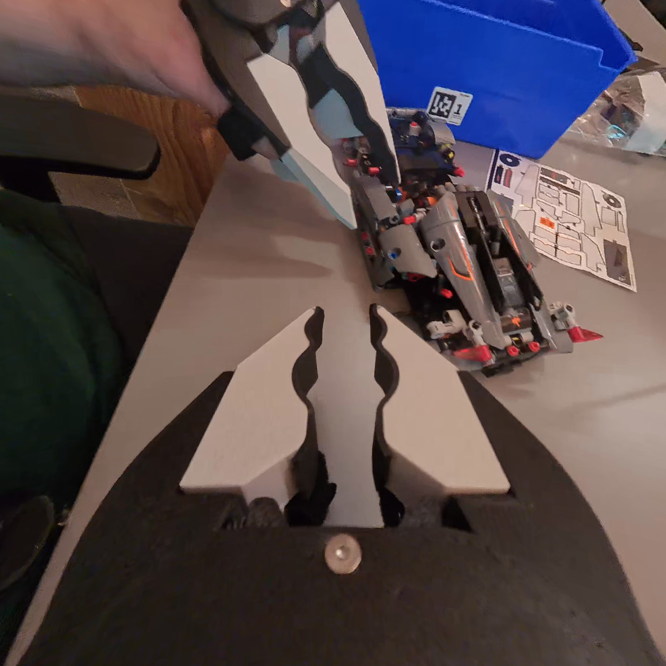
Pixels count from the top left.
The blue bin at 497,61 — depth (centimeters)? 28.0
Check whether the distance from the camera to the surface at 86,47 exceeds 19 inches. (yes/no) no
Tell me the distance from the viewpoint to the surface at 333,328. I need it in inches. 8.8
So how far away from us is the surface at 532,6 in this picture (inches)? 15.1
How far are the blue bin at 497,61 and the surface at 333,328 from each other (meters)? 0.292
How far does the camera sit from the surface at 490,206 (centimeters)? 20.7
